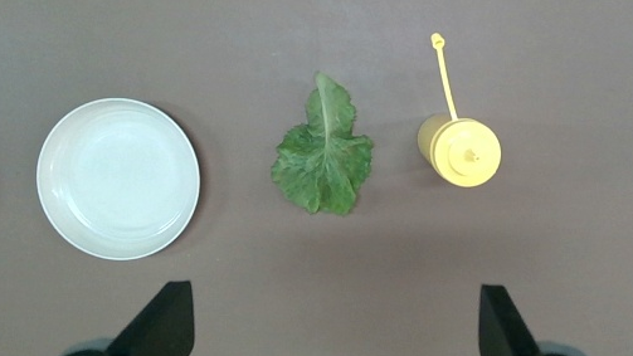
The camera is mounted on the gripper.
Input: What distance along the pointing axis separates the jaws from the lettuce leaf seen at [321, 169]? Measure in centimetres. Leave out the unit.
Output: 42.7
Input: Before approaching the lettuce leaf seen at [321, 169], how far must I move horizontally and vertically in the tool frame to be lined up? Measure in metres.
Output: left: 0.048, then down: 0.049
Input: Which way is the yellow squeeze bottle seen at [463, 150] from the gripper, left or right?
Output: right
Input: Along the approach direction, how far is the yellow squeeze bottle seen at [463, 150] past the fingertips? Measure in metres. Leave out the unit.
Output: 0.275
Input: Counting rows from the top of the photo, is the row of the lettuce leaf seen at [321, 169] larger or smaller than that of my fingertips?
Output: smaller
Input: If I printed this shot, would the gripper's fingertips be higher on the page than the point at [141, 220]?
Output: no
